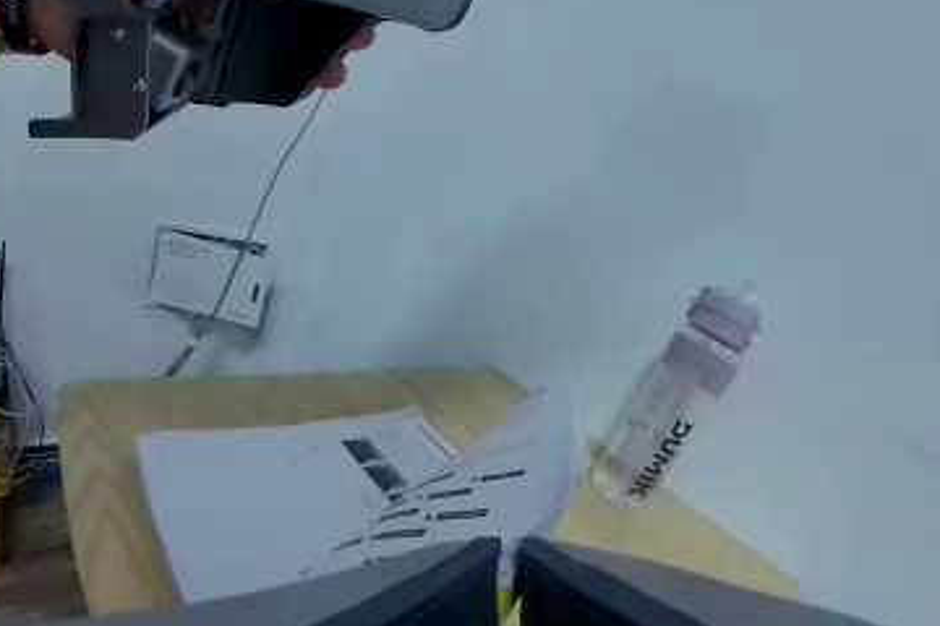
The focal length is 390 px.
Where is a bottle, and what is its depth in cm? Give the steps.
Location: (706, 348)
Edge pixels: (649, 375), (704, 410)
Span in pixels = sqrt((704 - 649)^2 + (410 - 375)^2) = 65 px
Real span: about 7.5 cm
Distance = focal length * real span / span in pixels = 390 * 7.5 / 65 = 45.0 cm
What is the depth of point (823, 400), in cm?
45.7
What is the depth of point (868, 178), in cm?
41.7
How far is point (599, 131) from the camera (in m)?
0.63
